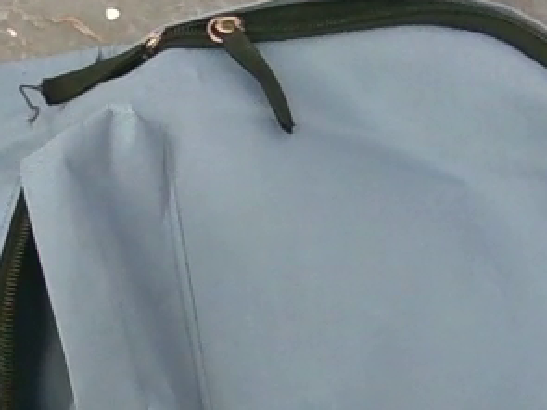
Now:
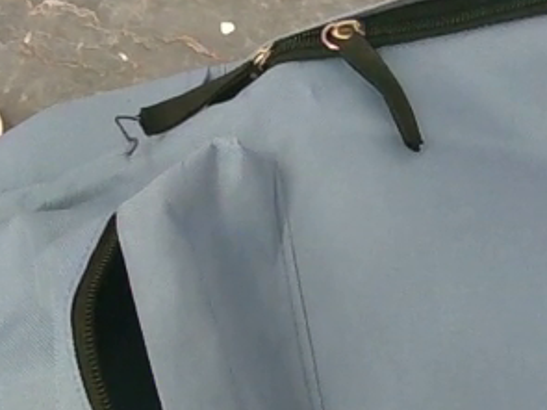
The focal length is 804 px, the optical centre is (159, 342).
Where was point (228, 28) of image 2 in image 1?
[113, 14]
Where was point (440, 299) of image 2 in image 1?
[303, 262]
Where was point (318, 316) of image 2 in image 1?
[199, 274]
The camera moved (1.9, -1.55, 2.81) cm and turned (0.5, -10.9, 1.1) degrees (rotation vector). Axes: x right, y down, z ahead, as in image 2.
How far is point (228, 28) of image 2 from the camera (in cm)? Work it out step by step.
In image 1: (113, 14)
Lens distortion: small
With the camera's turn undone = (113, 14) rotated by (-0.5, 10.9, -1.1) degrees = (260, 20)
Parallax in x = 260 - 228 = 32 px
Pixels from centre = 260 - 159 = 101 px
Depth = (focal length × move right - pixels from centre × move ahead) / parallax = (804 × 1.9 - 101 × 2.81) / 32 = (1527.6 - 283.81) / 32 = 1243.79 / 32 = 38.9 cm
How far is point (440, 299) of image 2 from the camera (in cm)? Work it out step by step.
In image 1: (303, 262)
Lens distortion: small
With the camera's turn undone = (303, 262) rotated by (-0.5, 10.9, -1.1) degrees = (467, 261)
Parallax in y = 261 - 299 = -38 px
Pixels from centre = 261 - 342 = -81 px
Depth = (focal length × move down - pixels from centre × move ahead) / parallax = (804 × (-1.55) - (-81) × 2.81) / (-38) = (-1246.2 - (-227.61)) / (-38) = -1018.59 / (-38) = 26.8 cm
